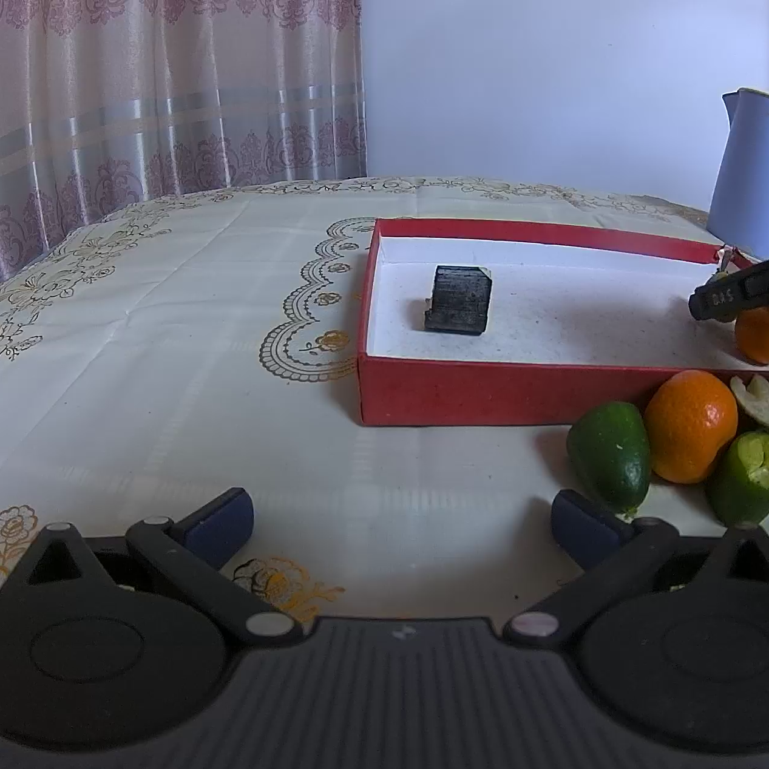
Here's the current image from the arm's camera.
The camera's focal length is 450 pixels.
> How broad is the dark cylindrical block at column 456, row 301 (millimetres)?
The real width of the dark cylindrical block at column 456, row 301 is roughly 30 millimetres.
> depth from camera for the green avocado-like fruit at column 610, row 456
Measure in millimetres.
Measured from the camera, the green avocado-like fruit at column 610, row 456 is 144 millimetres away.
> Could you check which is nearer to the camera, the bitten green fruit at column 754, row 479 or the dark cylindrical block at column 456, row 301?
Depth-wise, of the bitten green fruit at column 754, row 479 and the dark cylindrical block at column 456, row 301, the nearer is the bitten green fruit.
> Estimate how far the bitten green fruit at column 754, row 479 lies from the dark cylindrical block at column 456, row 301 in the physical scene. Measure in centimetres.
In the real scene, the dark cylindrical block at column 456, row 301 and the bitten green fruit at column 754, row 479 are separated by 16 centimetres, point to point.
